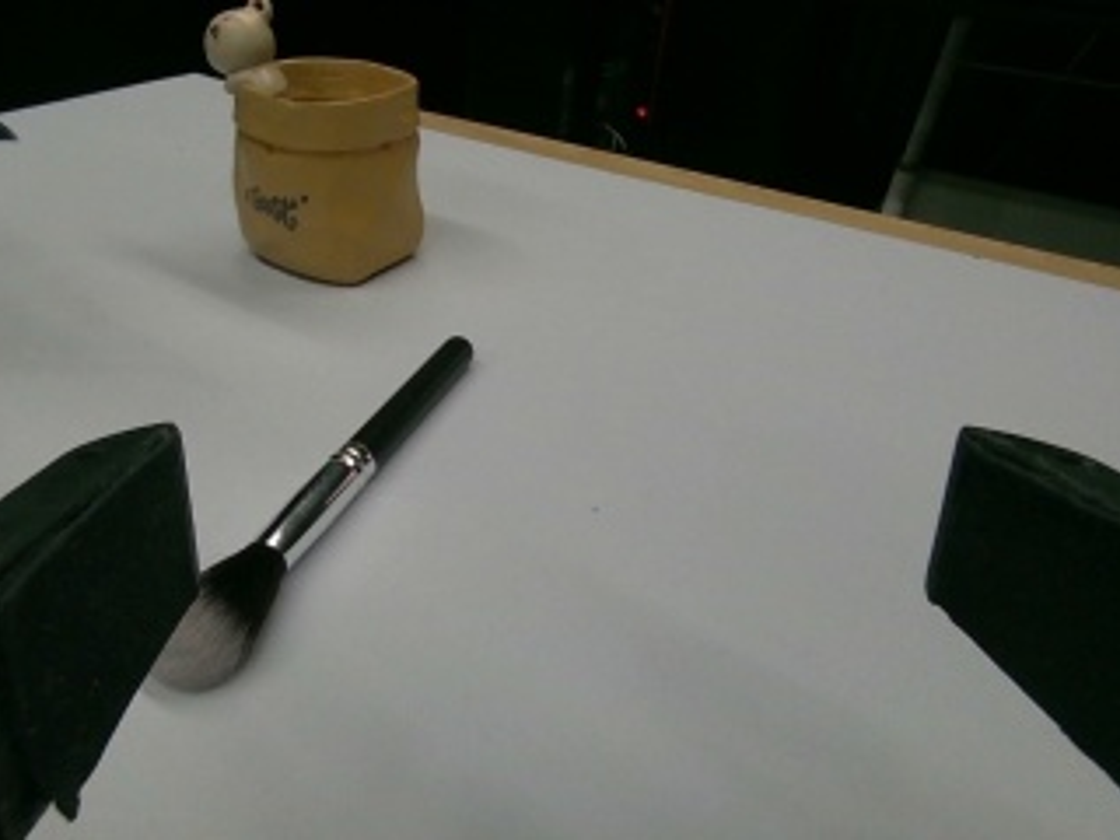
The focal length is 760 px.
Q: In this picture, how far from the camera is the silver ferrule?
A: 21.4 centimetres
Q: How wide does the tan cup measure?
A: 7.5 centimetres
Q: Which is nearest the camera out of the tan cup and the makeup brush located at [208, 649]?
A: the makeup brush
